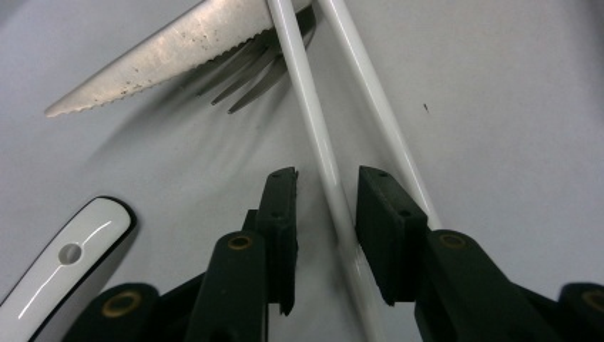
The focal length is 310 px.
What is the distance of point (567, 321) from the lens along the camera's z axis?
5.5 centimetres

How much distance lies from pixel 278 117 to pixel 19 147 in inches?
3.66

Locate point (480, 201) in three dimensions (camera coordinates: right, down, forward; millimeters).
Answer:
(68, 11, 117)

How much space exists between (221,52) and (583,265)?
0.15 metres

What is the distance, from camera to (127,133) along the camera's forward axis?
0.367 ft

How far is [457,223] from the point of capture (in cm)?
11.6

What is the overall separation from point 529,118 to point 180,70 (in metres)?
0.13

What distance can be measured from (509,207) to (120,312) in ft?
0.42

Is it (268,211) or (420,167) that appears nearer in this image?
(268,211)

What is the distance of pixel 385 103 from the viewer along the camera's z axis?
11.8 cm

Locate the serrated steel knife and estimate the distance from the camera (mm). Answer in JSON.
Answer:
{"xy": [157, 53], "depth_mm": 95}

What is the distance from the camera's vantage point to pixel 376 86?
0.12 meters

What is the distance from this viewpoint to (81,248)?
98 millimetres

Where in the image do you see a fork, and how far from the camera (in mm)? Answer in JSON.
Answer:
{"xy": [245, 74], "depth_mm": 116}

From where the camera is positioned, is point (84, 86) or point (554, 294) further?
point (554, 294)

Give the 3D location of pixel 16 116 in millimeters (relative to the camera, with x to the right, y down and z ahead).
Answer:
(-102, -20, 110)

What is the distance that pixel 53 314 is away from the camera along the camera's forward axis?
96 mm

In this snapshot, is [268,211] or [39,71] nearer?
[268,211]

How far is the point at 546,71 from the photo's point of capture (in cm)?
12.3
